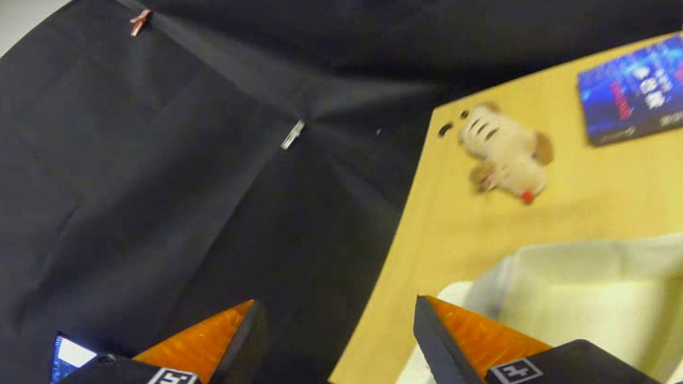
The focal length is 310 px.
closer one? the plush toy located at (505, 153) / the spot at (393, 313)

the plush toy located at (505, 153)

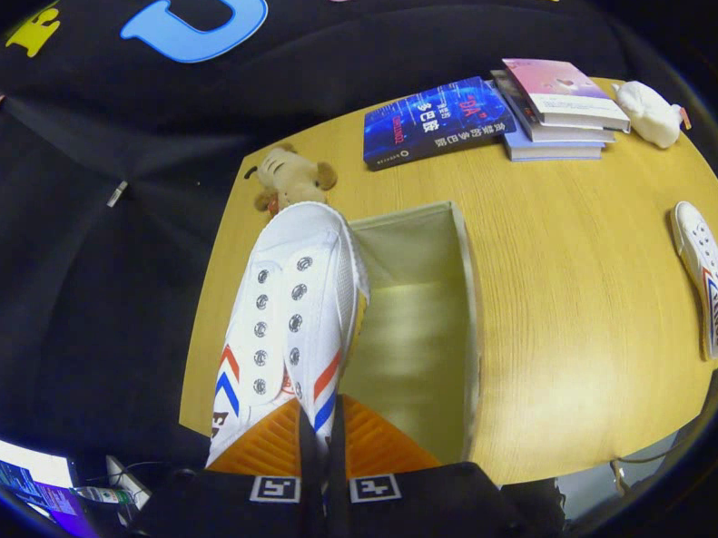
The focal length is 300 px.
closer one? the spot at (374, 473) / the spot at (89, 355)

the spot at (374, 473)

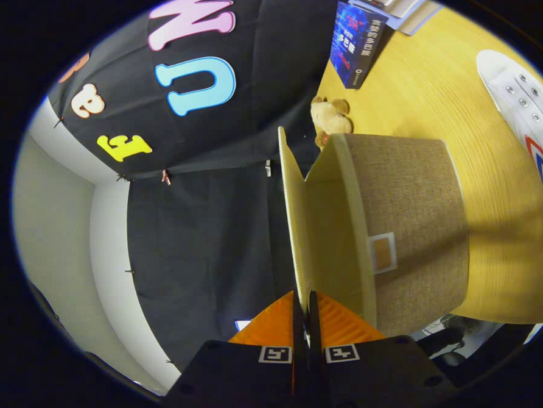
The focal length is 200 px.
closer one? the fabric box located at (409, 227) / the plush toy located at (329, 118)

the fabric box

